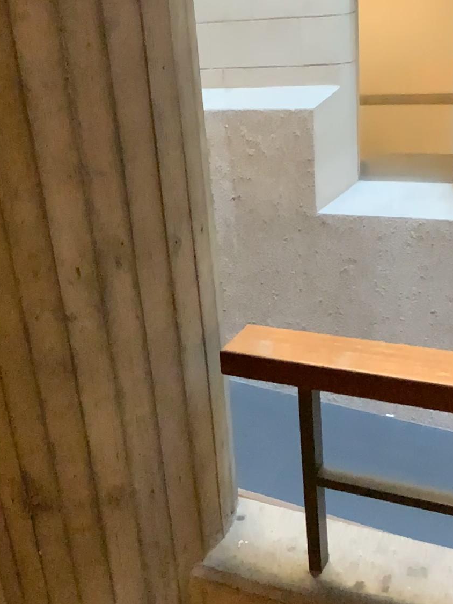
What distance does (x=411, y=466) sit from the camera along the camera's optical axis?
1.44 metres

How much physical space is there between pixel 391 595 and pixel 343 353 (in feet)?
1.50

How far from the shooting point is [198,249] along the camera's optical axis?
145 cm

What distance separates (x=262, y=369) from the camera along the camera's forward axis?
4.59 ft

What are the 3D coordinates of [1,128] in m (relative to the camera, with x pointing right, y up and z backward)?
(-0.32, 0.25, -1.20)

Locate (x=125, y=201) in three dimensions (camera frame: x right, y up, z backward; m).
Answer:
(-0.15, 0.15, -1.30)

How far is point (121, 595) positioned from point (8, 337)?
545mm

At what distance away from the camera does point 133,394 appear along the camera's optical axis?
1.41m

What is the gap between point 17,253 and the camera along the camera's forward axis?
1.28 m

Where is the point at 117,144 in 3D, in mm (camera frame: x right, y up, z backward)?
(-161, 233, -1264)

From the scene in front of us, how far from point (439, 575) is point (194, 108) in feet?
3.00

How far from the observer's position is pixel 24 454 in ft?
4.68

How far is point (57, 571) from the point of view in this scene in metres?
1.53

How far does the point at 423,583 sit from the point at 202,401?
499mm

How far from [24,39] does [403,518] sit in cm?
108

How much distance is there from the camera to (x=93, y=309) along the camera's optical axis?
133 cm

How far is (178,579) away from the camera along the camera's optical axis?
1601 mm
